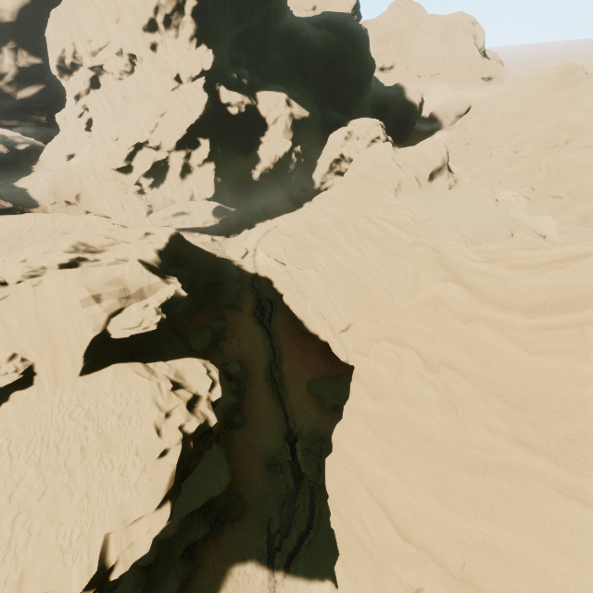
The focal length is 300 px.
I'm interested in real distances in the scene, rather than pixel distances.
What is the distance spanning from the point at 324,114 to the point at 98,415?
6547cm

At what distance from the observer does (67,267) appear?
1928 cm

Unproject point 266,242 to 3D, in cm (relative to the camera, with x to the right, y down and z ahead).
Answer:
(-448, -806, 4406)

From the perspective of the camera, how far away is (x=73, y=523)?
10703 millimetres

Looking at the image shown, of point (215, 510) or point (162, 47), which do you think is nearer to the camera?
point (215, 510)

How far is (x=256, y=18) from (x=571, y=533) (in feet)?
237

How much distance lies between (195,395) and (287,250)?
27.4 meters

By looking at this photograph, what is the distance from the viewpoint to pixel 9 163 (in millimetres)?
62375

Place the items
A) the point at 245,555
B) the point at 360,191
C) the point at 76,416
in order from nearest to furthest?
the point at 76,416, the point at 245,555, the point at 360,191

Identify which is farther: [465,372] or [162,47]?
[162,47]

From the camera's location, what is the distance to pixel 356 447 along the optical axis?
10.7 metres

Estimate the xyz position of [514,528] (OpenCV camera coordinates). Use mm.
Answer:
(4209, 4477, 5719)

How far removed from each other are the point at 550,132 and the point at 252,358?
55771 millimetres

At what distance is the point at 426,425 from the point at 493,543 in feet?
10.7

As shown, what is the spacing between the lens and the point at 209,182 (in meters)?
48.0

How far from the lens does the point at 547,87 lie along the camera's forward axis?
53.0m

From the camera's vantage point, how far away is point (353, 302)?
30.9 meters

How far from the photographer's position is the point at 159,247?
2798cm

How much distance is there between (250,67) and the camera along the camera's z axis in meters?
53.7

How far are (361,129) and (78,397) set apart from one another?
58.8 meters

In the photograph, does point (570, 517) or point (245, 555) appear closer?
point (570, 517)

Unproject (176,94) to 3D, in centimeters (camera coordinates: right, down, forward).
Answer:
(-1888, -3171, 4666)

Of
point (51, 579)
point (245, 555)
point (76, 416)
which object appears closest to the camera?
point (51, 579)
